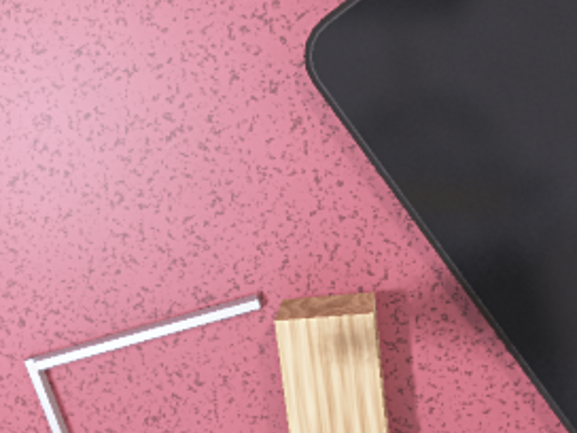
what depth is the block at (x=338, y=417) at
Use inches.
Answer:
I'd estimate 9.2 inches.
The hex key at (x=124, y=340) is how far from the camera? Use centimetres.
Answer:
The hex key at (x=124, y=340) sits about 25.0 centimetres away.
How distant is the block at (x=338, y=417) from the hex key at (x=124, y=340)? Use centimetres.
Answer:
Somewhere around 6.0 centimetres.
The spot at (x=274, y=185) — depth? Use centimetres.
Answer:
It's 24.0 centimetres away.
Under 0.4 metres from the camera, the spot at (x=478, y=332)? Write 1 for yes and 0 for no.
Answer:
1
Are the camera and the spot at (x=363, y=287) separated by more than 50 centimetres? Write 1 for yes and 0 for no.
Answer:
0
